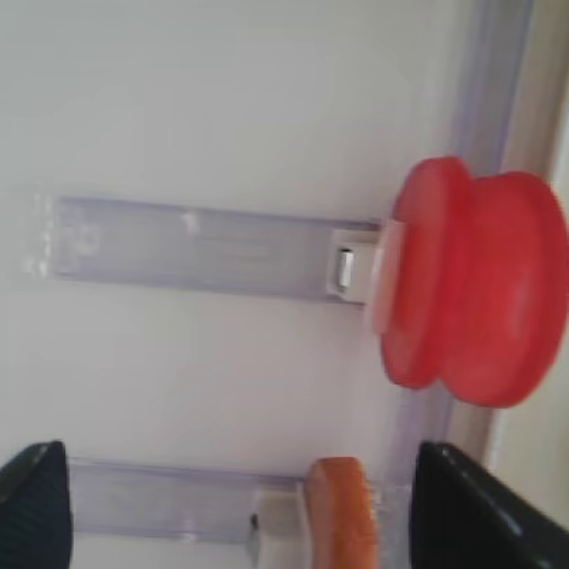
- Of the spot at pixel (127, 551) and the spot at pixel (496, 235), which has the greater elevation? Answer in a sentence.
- Of the spot at pixel (127, 551) and the spot at pixel (496, 235), the spot at pixel (496, 235) is higher.
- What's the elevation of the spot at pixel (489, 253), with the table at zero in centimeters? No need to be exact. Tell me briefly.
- The spot at pixel (489, 253) is 8 cm above the table.
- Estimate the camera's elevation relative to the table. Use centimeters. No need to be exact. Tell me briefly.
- The camera is 29 cm above the table.
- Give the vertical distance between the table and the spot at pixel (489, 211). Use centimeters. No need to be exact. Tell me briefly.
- The spot at pixel (489, 211) is 6 cm above the table.
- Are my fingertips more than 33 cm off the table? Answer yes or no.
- No.
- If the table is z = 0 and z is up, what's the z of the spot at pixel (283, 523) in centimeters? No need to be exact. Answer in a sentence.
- Relative to the table, the height of the spot at pixel (283, 523) is 3 cm.
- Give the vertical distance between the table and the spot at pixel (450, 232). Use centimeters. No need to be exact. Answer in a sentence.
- Measured up from the table, the spot at pixel (450, 232) is at 8 cm.
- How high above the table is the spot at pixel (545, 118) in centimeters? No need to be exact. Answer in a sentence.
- Measured up from the table, the spot at pixel (545, 118) is at 0 cm.
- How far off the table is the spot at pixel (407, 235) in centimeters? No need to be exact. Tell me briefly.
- The spot at pixel (407, 235) is 5 cm above the table.
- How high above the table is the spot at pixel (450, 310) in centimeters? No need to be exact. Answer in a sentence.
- Measured up from the table, the spot at pixel (450, 310) is at 8 cm.
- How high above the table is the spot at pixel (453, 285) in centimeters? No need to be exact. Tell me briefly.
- The spot at pixel (453, 285) is 8 cm above the table.
